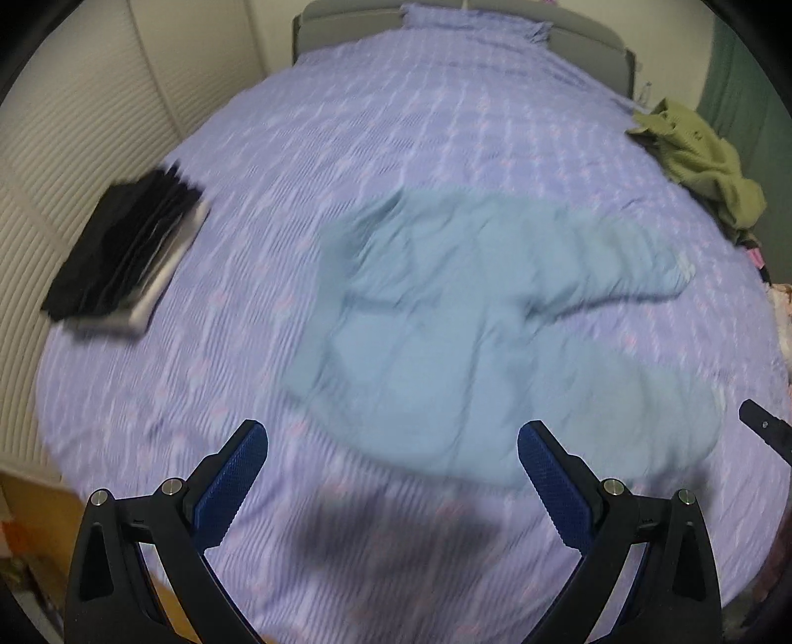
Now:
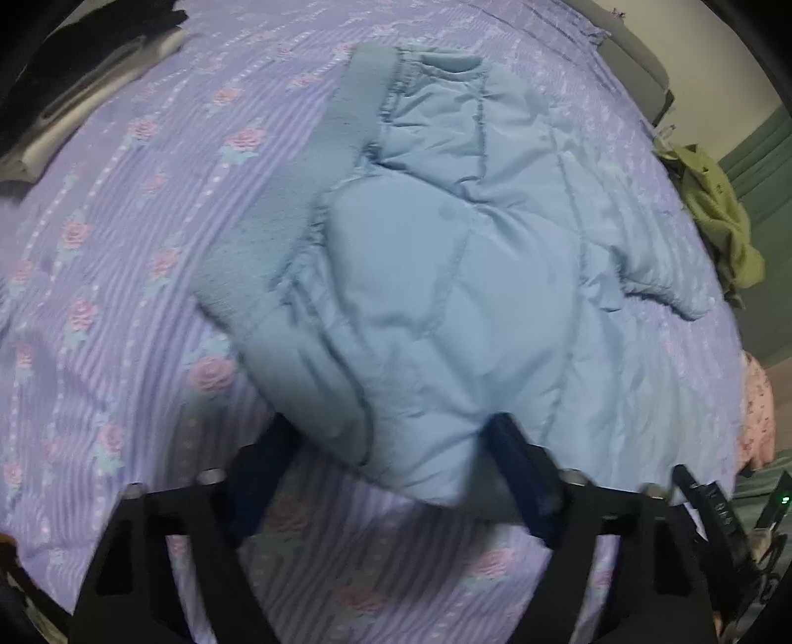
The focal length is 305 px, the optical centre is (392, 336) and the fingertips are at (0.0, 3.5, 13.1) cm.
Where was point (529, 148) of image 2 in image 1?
[447, 248]
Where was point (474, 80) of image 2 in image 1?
[400, 213]
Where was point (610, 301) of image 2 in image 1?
[514, 340]
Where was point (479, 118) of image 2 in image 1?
[406, 247]
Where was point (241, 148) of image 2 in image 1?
[284, 308]
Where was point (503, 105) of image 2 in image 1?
[424, 221]
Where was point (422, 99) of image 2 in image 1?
[370, 249]
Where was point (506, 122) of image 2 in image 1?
[428, 234]
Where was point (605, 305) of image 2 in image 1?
[508, 345]
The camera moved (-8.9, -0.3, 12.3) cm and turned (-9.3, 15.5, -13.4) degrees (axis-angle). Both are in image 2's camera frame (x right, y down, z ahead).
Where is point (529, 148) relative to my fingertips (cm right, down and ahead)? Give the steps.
Same point in image 1: (447, 248)
Lens distortion: too large to triangulate
Estimated depth ~ 15.1 cm
Right of the camera ~ 8.7 cm
Down from the camera ~ -11.9 cm
From the fingertips = (right, down, depth) - fingertips = (8.7, -11.9, 15.1) - (0.0, 3.5, 13.1) = (8.7, -15.4, 2.0) cm
Is that point where the fingertips would close? no
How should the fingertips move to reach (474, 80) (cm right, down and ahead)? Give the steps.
Same point in image 1: (400, 213)
Lens distortion: too large to triangulate
Estimated depth ~ 15.0 cm
Right of the camera ~ 5.7 cm
Down from the camera ~ -17.8 cm
From the fingertips = (right, down, depth) - fingertips = (5.7, -17.8, 15.0) - (0.0, 3.5, 13.1) = (5.7, -21.3, 1.9) cm
Is that point where the fingertips would close? no
